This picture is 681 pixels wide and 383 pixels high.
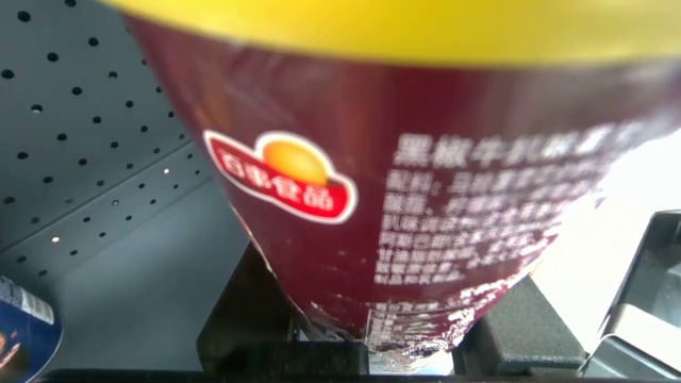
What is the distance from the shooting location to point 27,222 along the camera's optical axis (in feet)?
0.79

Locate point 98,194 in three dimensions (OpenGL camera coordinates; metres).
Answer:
(-0.186, 0.002, -0.265)

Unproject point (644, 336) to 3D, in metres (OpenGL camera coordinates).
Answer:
(0.369, -0.171, -0.417)

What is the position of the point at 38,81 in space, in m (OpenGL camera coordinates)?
(-0.181, 0.069, -0.206)

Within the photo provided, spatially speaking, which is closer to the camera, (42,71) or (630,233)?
(42,71)

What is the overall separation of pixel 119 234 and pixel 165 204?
1.71 inches

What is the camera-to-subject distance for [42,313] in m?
0.24

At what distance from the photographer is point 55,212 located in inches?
9.83

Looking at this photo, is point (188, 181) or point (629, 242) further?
point (629, 242)

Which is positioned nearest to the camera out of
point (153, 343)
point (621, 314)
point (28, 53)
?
point (28, 53)

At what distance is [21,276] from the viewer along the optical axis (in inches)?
9.91

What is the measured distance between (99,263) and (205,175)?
113 mm

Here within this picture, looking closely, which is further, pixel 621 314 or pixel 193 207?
pixel 621 314

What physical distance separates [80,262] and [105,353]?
7.8 cm

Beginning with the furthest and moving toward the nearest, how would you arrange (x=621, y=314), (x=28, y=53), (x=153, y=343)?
(x=621, y=314), (x=153, y=343), (x=28, y=53)

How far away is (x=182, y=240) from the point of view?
0.30 meters

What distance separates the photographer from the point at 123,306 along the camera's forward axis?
0.27 m

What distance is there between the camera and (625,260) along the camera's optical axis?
49.2cm

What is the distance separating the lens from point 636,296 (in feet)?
1.49

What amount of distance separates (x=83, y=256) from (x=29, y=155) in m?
0.10

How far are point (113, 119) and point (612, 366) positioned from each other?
0.58 m

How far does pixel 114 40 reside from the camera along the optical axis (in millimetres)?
222

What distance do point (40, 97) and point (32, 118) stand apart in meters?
0.01
